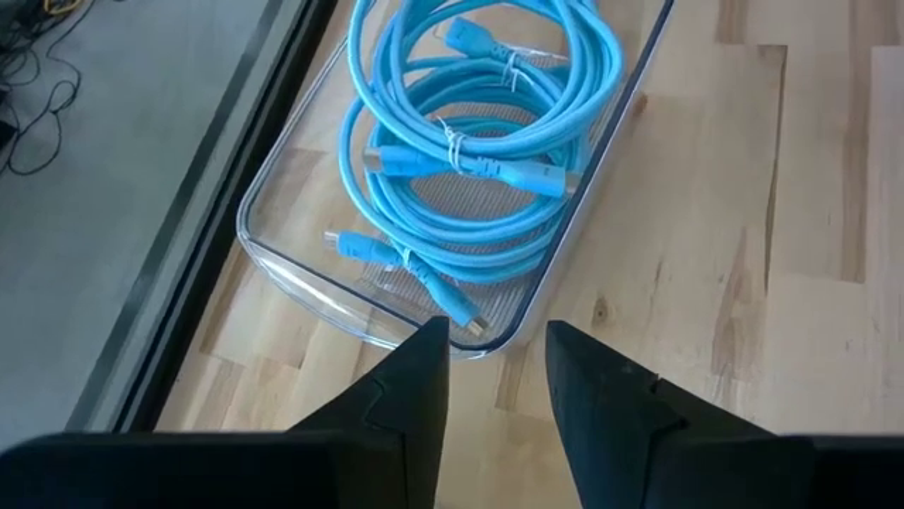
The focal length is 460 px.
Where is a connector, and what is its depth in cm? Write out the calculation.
Position in the image: (469, 40)
Opposite edges: (449, 29), (507, 56)
Span in pixels = sqrt((507 - 449)^2 + (56 - 29)^2) = 64 px
Actual span ≈ 4.3 cm
Distance = focal length * actual span / span in pixels = 460 * 4.3 / 64 = 30.9 cm
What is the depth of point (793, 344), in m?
0.237
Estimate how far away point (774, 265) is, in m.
0.253
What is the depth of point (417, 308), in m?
0.295
